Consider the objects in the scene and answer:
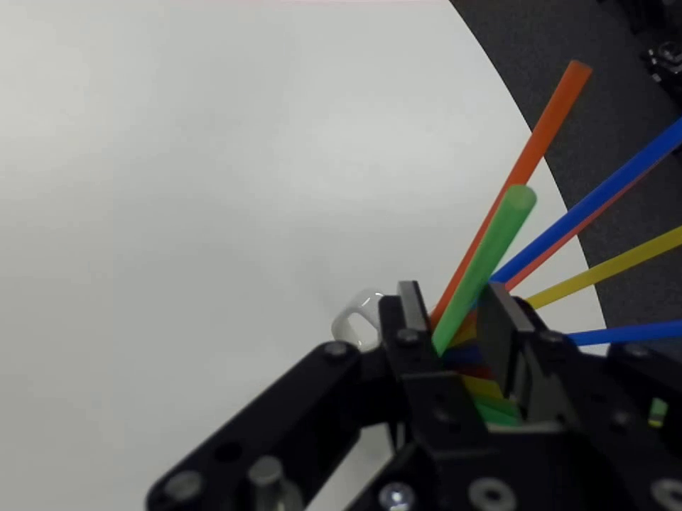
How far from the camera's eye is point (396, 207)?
1.368 ft

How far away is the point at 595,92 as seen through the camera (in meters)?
2.42

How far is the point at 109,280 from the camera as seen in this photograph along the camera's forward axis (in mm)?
282

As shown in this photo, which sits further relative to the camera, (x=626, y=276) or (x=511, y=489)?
(x=626, y=276)

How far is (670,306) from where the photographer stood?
2096 mm

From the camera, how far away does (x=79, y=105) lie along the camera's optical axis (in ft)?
1.01

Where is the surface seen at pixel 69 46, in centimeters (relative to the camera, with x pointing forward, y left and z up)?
(31.6, 17.3, 13.4)

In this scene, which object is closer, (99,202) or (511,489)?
(511,489)

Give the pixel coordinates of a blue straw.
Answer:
(608,191)

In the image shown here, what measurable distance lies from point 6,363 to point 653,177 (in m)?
2.87

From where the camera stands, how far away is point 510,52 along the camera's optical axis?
211.0 centimetres

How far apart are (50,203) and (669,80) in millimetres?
3624

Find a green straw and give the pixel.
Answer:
(486, 263)

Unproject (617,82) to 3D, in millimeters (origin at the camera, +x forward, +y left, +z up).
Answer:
(2608, -1512, 945)

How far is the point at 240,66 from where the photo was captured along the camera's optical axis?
1.252ft

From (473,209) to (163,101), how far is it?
29.0cm

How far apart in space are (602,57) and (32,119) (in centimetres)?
301.2

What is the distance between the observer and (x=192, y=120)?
34.3cm

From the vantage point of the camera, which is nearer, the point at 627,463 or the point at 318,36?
the point at 627,463

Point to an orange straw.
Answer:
[548,128]

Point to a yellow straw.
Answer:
[654,245]
